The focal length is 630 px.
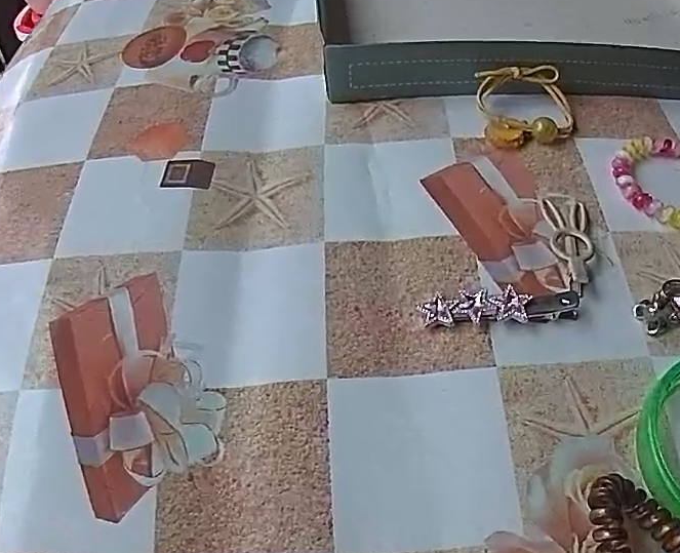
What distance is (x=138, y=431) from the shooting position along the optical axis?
8.57 inches

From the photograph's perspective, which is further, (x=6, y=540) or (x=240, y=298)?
(x=240, y=298)

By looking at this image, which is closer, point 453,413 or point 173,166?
point 453,413

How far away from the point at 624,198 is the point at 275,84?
0.645 ft

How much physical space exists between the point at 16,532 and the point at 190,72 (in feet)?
0.870

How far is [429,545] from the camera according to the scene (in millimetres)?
188

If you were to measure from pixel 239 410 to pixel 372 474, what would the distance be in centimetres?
5.4

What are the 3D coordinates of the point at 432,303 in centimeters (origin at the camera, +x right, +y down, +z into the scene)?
(3.5, 1.0, 24.2)

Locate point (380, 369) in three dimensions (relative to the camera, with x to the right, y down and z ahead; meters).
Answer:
(0.015, 0.034, 0.229)

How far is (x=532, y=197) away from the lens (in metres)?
0.279

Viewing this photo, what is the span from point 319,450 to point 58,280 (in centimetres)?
14.1

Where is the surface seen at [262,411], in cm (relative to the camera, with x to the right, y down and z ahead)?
(-2.8, 4.8, 22.3)

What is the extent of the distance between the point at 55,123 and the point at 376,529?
28.3cm

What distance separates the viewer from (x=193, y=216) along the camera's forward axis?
282 millimetres

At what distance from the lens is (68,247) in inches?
10.72

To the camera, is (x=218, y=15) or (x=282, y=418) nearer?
(x=282, y=418)

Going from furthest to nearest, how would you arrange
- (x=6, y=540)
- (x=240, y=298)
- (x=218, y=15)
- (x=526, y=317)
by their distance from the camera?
(x=218, y=15)
(x=240, y=298)
(x=526, y=317)
(x=6, y=540)

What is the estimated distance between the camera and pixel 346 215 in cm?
27.9

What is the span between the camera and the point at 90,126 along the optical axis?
0.328 meters

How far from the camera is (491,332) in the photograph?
9.27 inches

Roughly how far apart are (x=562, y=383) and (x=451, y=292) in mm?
57

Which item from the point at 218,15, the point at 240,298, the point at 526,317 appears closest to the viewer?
the point at 526,317

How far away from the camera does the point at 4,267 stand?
0.267 metres
